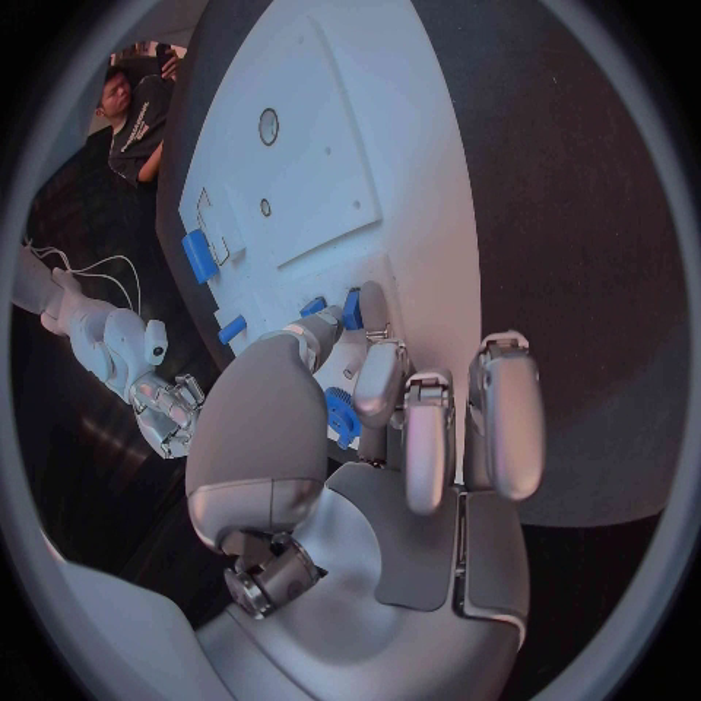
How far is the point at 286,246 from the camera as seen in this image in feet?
0.464

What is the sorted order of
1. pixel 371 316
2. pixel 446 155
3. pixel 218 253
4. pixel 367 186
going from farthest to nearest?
pixel 218 253 > pixel 371 316 > pixel 367 186 > pixel 446 155

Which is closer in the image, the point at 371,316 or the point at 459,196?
the point at 459,196

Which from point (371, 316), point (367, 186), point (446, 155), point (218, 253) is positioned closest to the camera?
point (446, 155)

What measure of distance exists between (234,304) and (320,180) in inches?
7.87

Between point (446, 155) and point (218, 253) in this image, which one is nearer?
point (446, 155)

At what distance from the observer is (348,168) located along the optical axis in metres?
0.092

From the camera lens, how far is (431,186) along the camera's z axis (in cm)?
8.1

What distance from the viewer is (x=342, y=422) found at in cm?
21.5

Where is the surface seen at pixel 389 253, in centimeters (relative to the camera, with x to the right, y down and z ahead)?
(2.1, -4.6, 11.1)

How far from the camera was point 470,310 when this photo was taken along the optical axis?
0.334ft

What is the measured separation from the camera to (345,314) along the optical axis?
0.122 metres

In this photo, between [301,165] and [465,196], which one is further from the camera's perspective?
[301,165]

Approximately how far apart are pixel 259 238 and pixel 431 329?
15.6cm

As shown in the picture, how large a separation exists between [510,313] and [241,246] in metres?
0.229

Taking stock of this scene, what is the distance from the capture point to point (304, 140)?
93 mm

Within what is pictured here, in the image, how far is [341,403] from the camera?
206 millimetres

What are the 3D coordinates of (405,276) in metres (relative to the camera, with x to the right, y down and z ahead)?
(0.031, -0.036, 0.113)

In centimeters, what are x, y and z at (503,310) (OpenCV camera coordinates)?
(8.3, -1.8, 9.1)

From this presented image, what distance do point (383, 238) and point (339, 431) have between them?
178 mm

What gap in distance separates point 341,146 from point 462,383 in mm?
142

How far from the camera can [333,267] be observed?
13.1cm

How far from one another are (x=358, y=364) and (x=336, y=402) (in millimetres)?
54
